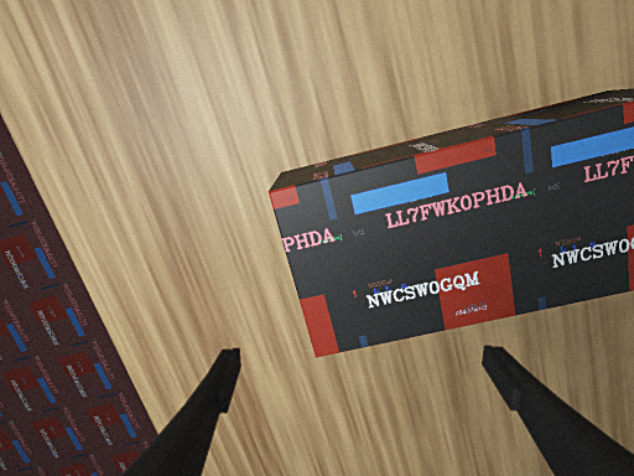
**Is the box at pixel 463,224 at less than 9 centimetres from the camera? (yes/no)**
No

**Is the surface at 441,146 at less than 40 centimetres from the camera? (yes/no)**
Yes

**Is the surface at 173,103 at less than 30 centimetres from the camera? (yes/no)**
Yes

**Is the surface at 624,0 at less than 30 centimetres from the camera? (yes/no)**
Yes

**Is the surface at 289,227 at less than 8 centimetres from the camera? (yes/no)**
No

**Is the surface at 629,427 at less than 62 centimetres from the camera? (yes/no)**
Yes

